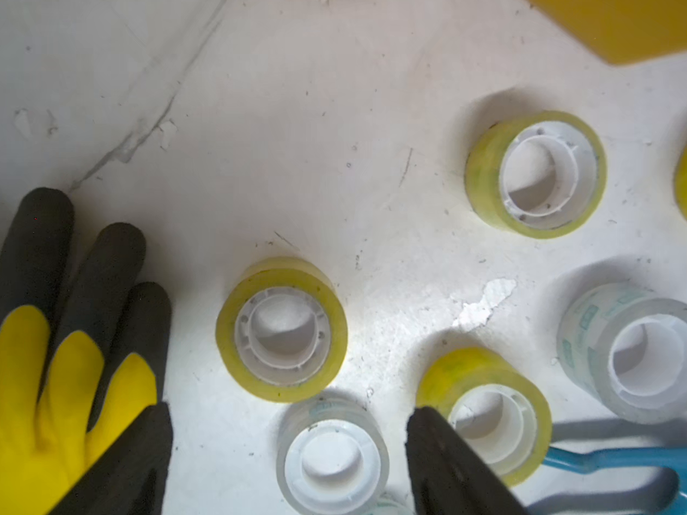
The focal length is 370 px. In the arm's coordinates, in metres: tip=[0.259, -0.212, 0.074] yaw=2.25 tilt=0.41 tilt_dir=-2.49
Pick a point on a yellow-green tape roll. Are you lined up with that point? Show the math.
Yellow-green tape roll: pixel (283, 320)
Spot straight below the gripper: (292, 339)
Offset right in the picture ≈ -0.004 m
Offset up in the picture ≈ 0.007 m
Picture right, in the arm's axes = (cos(yaw), sin(yaw)) = (cos(2.25), sin(2.25)) = (-0.628, 0.778)
Picture up, in the arm's axes = (-sin(yaw), cos(yaw)) = (-0.778, -0.628)
Move = offset right * picture right + offset up * picture up = -0.004 * (-0.628, 0.778) + 0.007 * (-0.778, -0.628) = (-0.003, -0.008) m
Target = tip + move = (0.259, -0.212) + (-0.003, -0.008) = (0.256, -0.220) m
Distance to move = sqrt((-0.003)^2 + (-0.008)^2) = 0.009 m
Lined up (within 0.02 m)? 0.009 < 0.02, so yes
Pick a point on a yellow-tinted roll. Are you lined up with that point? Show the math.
Yellow-tinted roll: pixel (472, 383)
Spot straight below the gripper: (292, 339)
Offset right in the picture ≈ 0.067 m
Offset up in the picture ≈ -0.011 m
Picture right, in the arm's axes = (cos(yaw), sin(yaw)) = (cos(2.25), sin(2.25)) = (-0.628, 0.778)
Picture up, in the arm's axes = (-sin(yaw), cos(yaw)) = (-0.778, -0.628)
Move = offset right * picture right + offset up * picture up = 0.067 * (-0.628, 0.778) + (-0.011) * (-0.778, -0.628) = (-0.034, 0.059) m
Target = tip + move = (0.259, -0.212) + (-0.034, 0.059) = (0.225, -0.153) m
Distance to move = sqrt((-0.034)^2 + 0.059^2) = 0.068 m
Lined up (within 0.02 m)? 0.068 >= 0.02, so no
